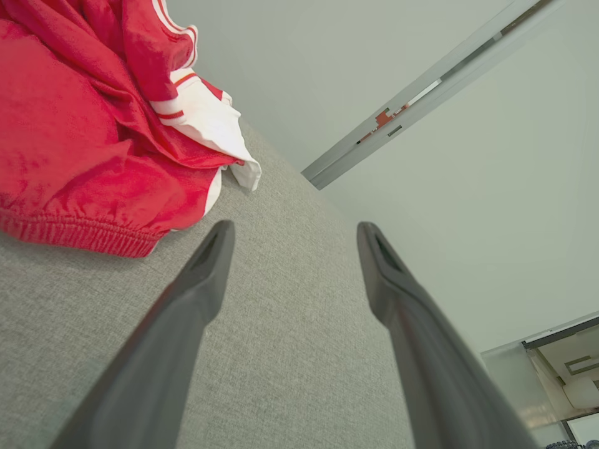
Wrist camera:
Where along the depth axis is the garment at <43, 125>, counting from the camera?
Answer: 140 mm
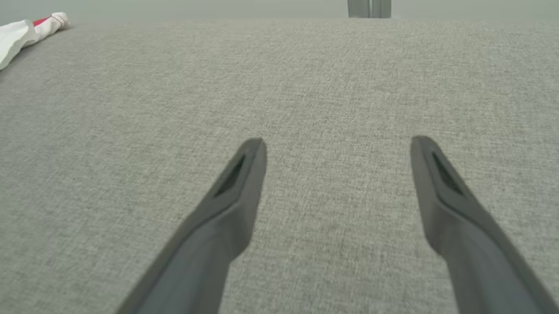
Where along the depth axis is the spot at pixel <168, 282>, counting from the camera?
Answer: 70 mm
